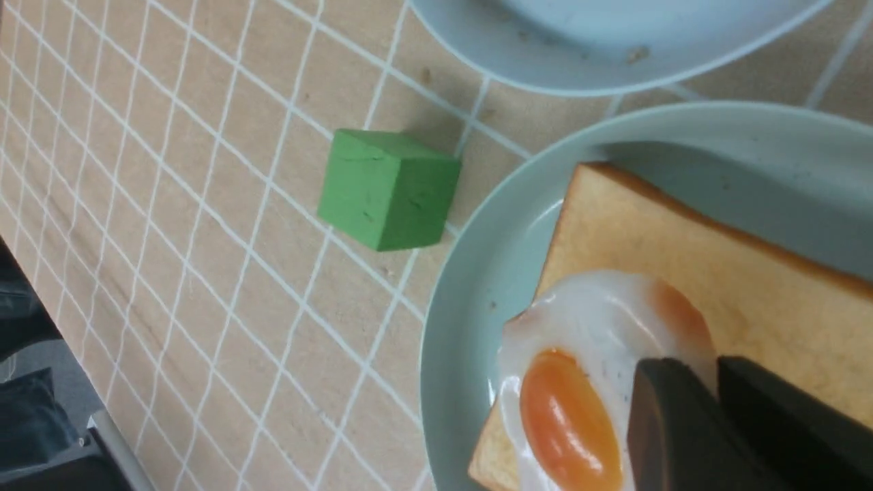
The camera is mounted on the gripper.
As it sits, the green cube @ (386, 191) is 3.4 cm tall.
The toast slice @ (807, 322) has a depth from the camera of 14.7 cm.
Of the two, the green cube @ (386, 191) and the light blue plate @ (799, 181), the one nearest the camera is the light blue plate.
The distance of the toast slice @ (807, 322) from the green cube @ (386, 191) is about 13.0 cm.
